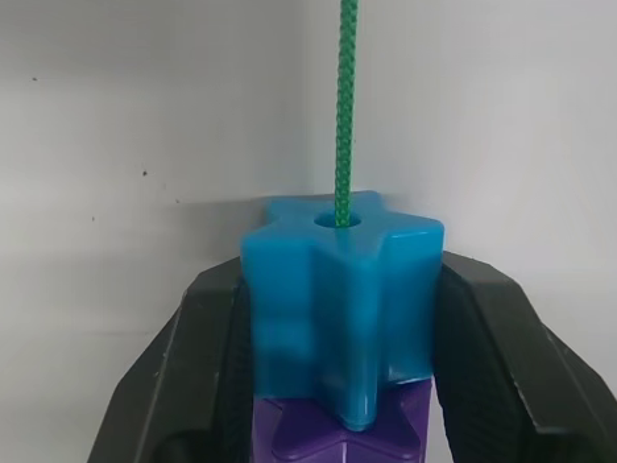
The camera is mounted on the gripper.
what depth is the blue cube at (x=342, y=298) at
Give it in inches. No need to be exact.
3 in, roughly.
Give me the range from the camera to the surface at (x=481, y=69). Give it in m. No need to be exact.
About 0.09 m.
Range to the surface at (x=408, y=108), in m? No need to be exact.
It's roughly 0.10 m from the lens.
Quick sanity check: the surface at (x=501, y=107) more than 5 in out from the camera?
no
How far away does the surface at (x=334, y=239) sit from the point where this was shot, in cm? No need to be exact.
The camera is 8 cm from the surface at (x=334, y=239).
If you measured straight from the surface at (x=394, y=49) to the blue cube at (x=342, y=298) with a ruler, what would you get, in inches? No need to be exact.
Somewhere around 2 in.
